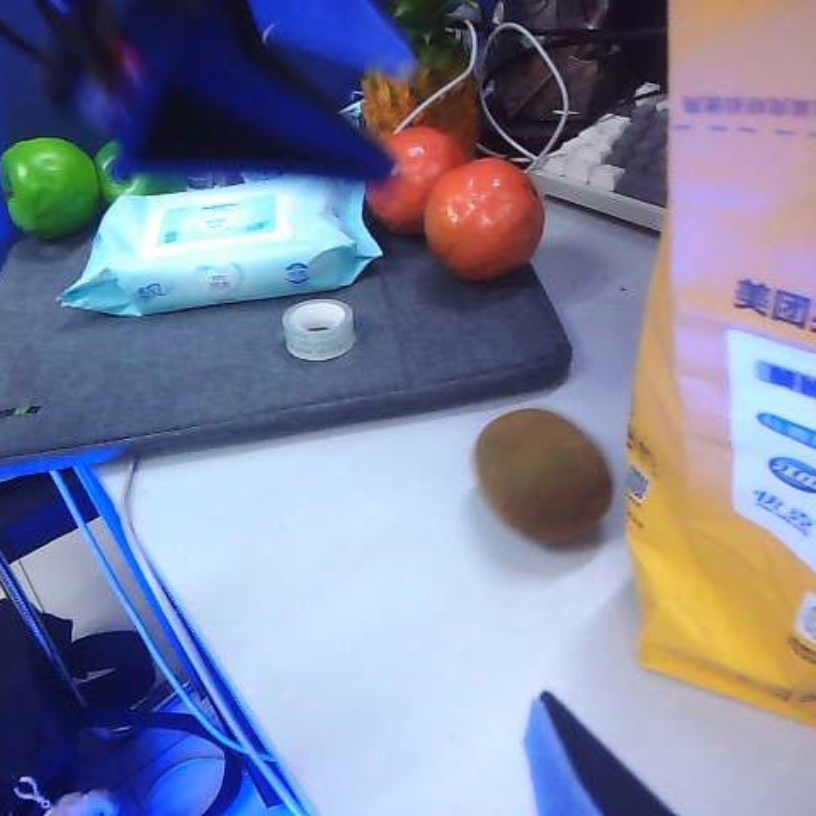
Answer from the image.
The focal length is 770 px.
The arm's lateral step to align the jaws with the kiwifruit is 4.6 inches right.
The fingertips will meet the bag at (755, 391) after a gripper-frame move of 4.9 inches right, 0.8 inches down and 4.5 inches forward.
